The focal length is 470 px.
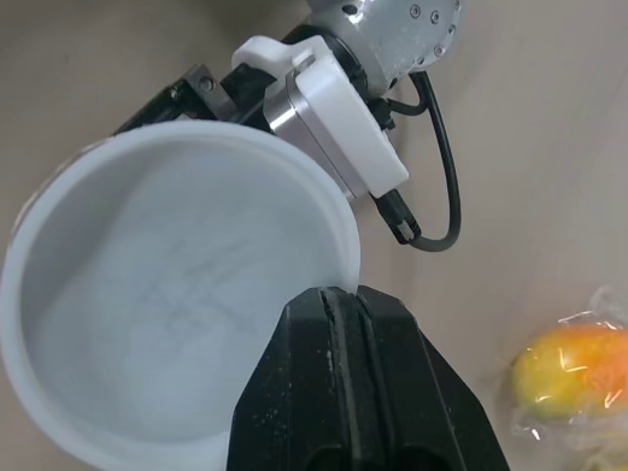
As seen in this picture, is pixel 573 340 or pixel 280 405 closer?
pixel 280 405

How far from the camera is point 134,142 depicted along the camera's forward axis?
0.09m

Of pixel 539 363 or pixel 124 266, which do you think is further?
pixel 539 363

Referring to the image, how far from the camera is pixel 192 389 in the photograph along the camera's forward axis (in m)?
0.10

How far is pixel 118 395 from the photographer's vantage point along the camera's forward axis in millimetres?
98

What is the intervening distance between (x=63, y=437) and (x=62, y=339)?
0.02 m

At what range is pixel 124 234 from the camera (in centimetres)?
10.2

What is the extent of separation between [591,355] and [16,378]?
1.069ft

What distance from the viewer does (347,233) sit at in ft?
0.32

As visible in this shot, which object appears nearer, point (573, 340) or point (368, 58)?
point (368, 58)

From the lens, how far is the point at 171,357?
10.7 cm

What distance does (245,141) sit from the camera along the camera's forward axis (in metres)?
0.10

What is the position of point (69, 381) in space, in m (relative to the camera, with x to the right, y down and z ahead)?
(-0.049, 0.029, 0.090)

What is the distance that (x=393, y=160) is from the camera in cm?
16.1

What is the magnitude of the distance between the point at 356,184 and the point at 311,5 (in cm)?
10.3

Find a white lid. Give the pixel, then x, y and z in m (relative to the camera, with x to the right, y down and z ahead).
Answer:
(170, 328), at (-0.033, 0.022, 0.108)

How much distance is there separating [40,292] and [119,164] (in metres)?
0.03

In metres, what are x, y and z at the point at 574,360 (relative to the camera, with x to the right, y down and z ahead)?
(0.168, 0.081, 0.303)
